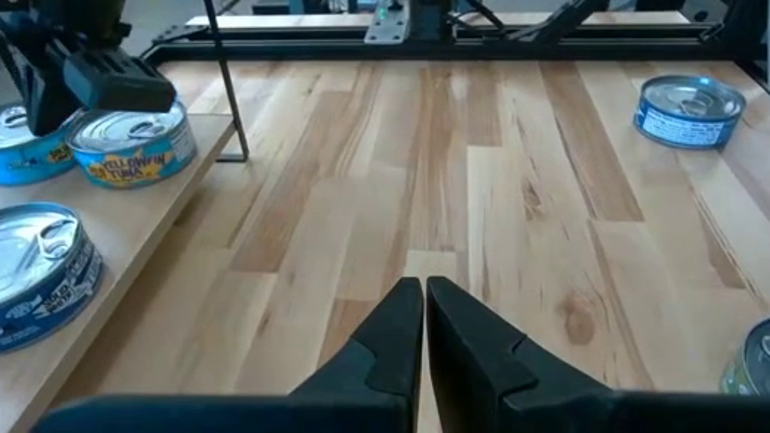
If the camera pans right, does the blue-label tin at (691,109) leave the frame later or earlier than whatever is at the centre right now?

later

If the camera turned away from the blue-label tin at (691,109) by mistake, from which edge of the view would the blue-label tin at (691,109) leave, right or left?

right

If the image centre were the origin and the x-axis pointed left, would the blue-labelled tin at (8,273)'s x value be positive or negative?

positive

